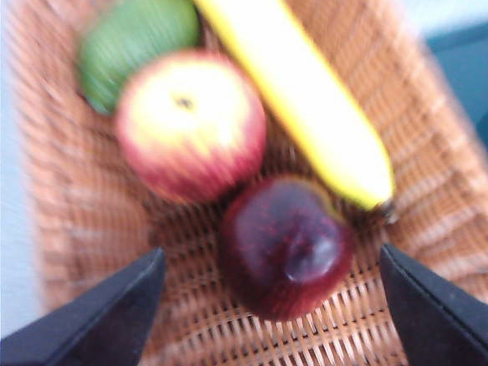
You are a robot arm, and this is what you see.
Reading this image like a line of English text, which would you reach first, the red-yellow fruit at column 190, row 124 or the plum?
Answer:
the red-yellow fruit
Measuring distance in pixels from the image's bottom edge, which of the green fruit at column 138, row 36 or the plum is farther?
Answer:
the green fruit
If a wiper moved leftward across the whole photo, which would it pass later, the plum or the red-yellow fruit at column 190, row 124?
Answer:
the red-yellow fruit
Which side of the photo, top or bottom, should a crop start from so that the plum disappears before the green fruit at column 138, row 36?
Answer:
bottom
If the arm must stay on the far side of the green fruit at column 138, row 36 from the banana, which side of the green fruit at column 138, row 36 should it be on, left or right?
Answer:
left
